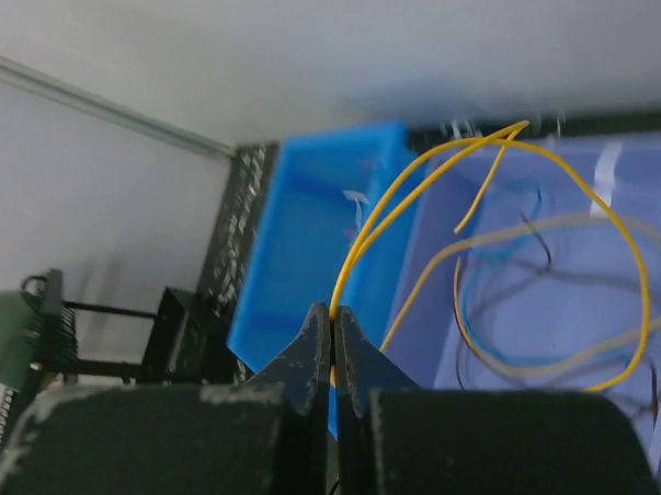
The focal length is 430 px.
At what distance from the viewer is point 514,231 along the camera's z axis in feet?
1.022

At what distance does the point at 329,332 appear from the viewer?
11.4 cm

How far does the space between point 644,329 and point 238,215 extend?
1.930ft

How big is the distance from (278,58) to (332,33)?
7.7 centimetres

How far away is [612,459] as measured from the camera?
3.0cm

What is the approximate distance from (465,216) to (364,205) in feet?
0.430

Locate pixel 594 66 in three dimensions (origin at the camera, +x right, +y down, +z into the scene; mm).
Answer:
(153, -105, 246)

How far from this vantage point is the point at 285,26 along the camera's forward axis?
0.299m

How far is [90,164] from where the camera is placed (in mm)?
712

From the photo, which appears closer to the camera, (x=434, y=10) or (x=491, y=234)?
(x=434, y=10)

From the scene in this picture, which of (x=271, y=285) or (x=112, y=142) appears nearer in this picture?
(x=271, y=285)

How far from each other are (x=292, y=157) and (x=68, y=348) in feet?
1.243

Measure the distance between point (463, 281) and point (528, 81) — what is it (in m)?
0.148

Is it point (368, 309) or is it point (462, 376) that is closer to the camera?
point (368, 309)

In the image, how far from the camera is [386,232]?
0.961ft

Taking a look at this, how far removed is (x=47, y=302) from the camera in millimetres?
493

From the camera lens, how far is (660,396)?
0.224 metres

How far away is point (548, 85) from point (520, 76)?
0.067 ft

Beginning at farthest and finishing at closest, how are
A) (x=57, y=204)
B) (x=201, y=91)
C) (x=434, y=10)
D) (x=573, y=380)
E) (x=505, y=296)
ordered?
(x=57, y=204), (x=201, y=91), (x=505, y=296), (x=573, y=380), (x=434, y=10)

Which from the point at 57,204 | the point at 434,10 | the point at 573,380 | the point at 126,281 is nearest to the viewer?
the point at 434,10

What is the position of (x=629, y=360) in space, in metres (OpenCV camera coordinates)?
(0.171, 0.065, 0.239)

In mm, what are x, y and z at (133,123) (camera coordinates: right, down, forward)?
(-330, -208, 725)

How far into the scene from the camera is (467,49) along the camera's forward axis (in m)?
0.266
